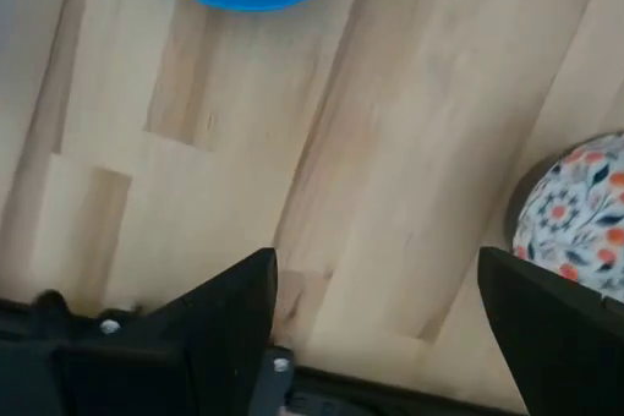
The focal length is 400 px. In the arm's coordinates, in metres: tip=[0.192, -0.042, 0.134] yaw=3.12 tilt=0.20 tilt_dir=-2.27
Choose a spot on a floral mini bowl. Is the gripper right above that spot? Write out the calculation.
Floral mini bowl: at (613, 214)
Going straight down, the gripper lands at: (333, 185)
Offset right in the picture ≈ 0.188 m
Offset up in the picture ≈ -0.023 m
Picture right, in the arm's axes = (cos(yaw), sin(yaw)) = (cos(3.12), sin(3.12)) = (-1.000, 0.022)
Picture up, in the arm's axes = (-sin(yaw), cos(yaw)) = (-0.022, -1.000)
Move = offset right × picture right + offset up × picture up = 0.188 × (-1.000, 0.022) + (-0.023) × (-0.022, -1.000) = (-0.187, 0.027) m
Goal = tip + move = (0.192, -0.042) + (-0.187, 0.027) = (0.005, -0.015) m
Distance to move = √((-0.187)² + 0.027²) = 0.189 m
Lined up (within 0.02 m)? 0.189 ≥ 0.02, so no
